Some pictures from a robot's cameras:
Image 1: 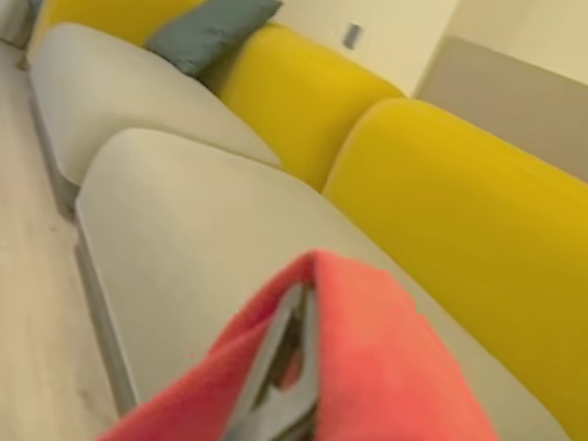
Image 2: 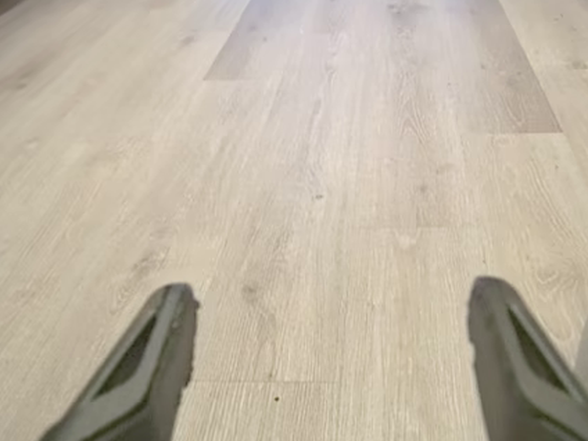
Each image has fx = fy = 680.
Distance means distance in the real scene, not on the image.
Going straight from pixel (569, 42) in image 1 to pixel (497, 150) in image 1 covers 0.95 m.
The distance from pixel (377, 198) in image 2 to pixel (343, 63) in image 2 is 0.63 m.
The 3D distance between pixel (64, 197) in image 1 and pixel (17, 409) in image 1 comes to 0.85 m.
